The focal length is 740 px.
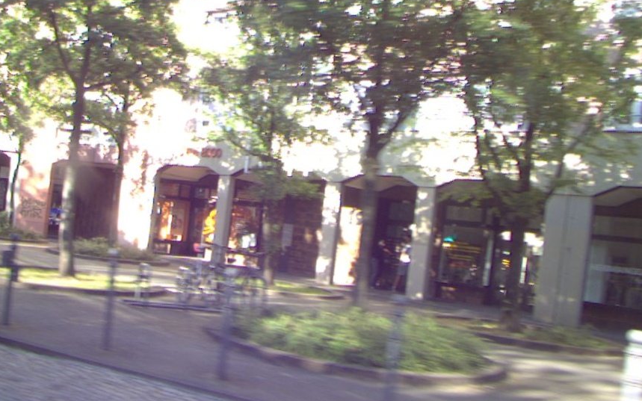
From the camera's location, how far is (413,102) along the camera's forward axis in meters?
10.3

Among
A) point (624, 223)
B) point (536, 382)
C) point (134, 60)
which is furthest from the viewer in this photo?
point (624, 223)

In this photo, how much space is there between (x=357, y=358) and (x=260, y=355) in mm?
1126

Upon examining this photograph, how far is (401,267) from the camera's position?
24.7 m

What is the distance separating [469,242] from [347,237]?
160 inches

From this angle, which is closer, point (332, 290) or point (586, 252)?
point (586, 252)

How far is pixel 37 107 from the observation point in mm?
22115

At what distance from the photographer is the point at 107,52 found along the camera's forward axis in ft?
39.1

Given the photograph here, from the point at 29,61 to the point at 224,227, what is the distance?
10.1 meters

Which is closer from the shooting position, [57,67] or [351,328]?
[351,328]

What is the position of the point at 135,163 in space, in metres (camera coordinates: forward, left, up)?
(28.52, 7.35, 1.41)

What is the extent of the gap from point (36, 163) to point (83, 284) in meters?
18.4

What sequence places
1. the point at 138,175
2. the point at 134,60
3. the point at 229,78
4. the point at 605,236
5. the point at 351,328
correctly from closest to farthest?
1. the point at 351,328
2. the point at 229,78
3. the point at 134,60
4. the point at 605,236
5. the point at 138,175

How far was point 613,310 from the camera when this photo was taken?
21252mm

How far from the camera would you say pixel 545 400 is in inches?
340

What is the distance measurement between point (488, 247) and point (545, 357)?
14178mm

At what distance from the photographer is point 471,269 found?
23.5 meters

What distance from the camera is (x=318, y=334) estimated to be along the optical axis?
8.76 meters

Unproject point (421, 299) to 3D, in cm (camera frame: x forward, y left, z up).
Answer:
(2133, -277, -269)

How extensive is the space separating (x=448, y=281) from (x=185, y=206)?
12.2 metres

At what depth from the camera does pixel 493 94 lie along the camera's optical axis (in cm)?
931

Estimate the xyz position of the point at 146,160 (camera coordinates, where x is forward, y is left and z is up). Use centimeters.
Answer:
(2824, 687, 153)

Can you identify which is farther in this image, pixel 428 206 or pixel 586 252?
pixel 428 206
